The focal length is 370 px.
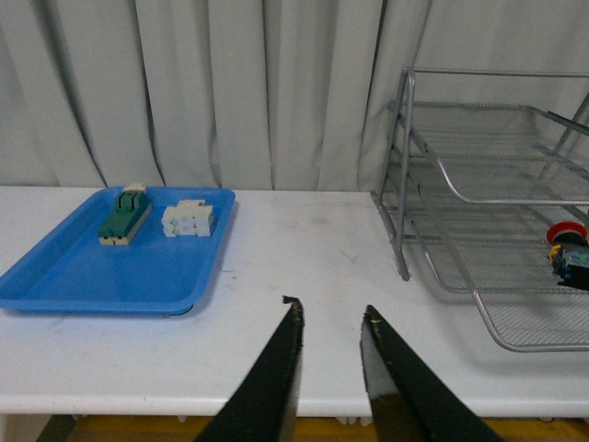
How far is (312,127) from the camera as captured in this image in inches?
27.73

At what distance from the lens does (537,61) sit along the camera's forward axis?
0.62m

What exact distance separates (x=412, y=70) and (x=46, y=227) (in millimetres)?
652

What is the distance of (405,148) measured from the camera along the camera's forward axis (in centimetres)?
54.0

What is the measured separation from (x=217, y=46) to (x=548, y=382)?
645 mm

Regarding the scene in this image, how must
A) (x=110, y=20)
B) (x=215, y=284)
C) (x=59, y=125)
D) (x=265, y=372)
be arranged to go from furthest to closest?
(x=59, y=125) → (x=110, y=20) → (x=215, y=284) → (x=265, y=372)

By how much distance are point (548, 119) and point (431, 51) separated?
0.836ft

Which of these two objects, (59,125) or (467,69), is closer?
(467,69)

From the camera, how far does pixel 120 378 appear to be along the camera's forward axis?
37.9cm

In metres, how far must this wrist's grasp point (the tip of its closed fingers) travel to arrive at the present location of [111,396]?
0.35

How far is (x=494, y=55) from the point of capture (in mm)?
616

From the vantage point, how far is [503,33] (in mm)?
598

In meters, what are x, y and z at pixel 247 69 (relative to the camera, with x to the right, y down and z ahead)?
(-0.081, -0.268, 0.625)

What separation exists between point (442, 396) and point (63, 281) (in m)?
0.57

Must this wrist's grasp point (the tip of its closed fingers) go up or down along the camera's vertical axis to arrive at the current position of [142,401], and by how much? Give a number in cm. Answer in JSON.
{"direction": "down", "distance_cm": 15.0}

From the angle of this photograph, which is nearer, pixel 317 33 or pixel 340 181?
pixel 317 33

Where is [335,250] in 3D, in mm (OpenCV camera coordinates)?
(67, 40, 597)

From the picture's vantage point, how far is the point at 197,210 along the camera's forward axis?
622 millimetres

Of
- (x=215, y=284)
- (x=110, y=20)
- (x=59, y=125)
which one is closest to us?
(x=215, y=284)

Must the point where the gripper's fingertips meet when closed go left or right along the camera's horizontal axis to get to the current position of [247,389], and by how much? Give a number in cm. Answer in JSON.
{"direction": "left", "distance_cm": 1.8}

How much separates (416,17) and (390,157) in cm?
23.0

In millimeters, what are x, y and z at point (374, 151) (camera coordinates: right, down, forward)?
(155, -146, 714)

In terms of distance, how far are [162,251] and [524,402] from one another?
1.668 ft

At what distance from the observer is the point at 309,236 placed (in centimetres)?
63.3

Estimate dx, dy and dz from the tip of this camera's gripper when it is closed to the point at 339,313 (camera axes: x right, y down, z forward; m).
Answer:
(0.049, 0.090, 0.371)

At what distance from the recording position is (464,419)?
6.2 centimetres
